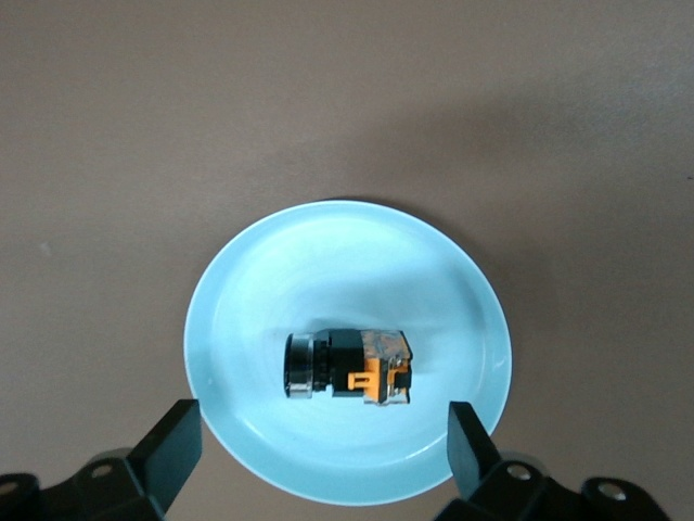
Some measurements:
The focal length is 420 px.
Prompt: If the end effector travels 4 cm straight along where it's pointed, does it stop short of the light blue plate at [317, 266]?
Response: Yes.

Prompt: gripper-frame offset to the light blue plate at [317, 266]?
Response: Left 0.8 cm, up 5.5 cm, forward 7.8 cm.

